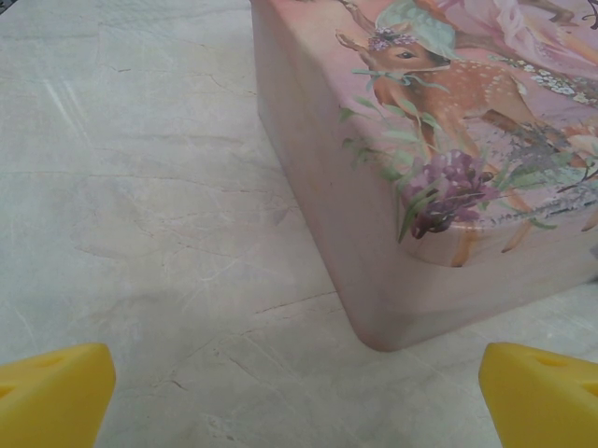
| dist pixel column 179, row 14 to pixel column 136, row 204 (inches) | 9 |
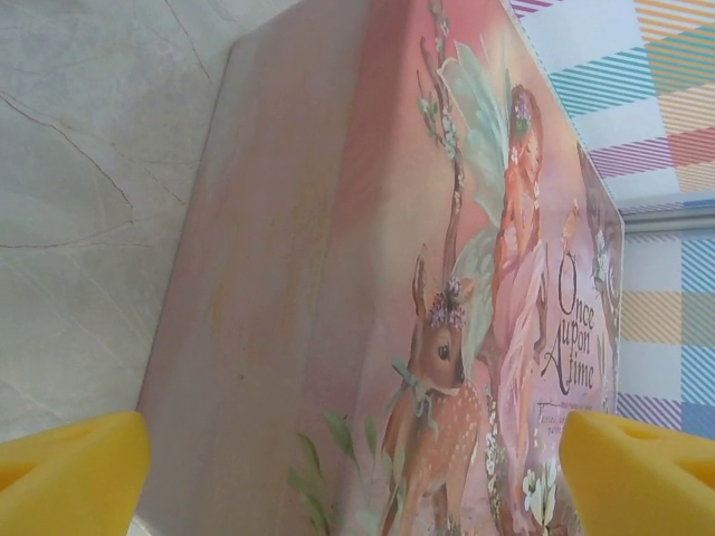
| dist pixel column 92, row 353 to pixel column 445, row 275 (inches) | 4 |
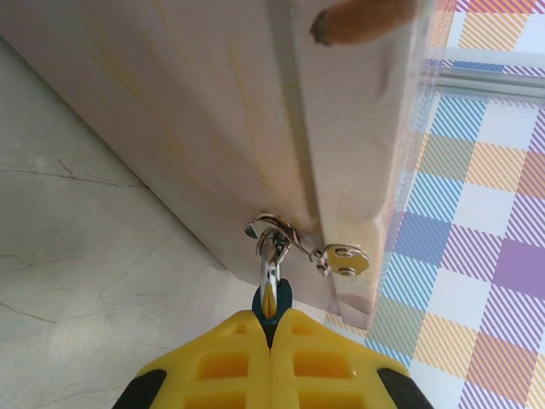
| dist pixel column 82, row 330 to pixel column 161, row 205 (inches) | 2 |
